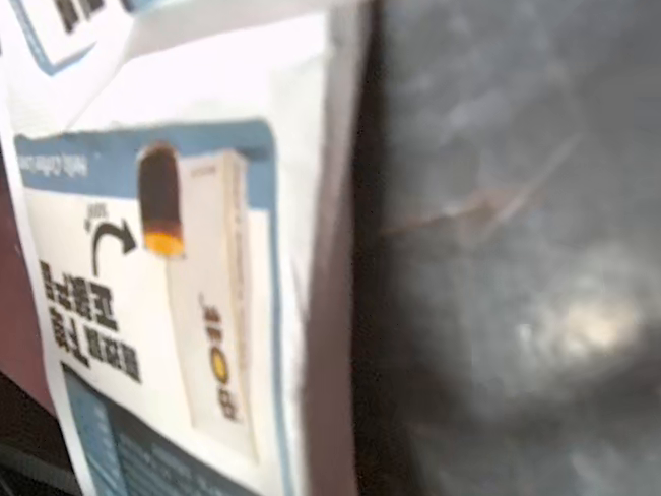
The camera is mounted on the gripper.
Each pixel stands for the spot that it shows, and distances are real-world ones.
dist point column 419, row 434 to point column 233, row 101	4.1 centimeters.
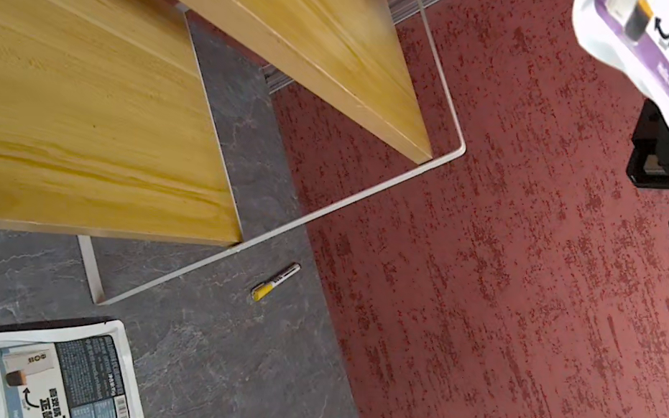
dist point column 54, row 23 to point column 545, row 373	73.5 centimeters.
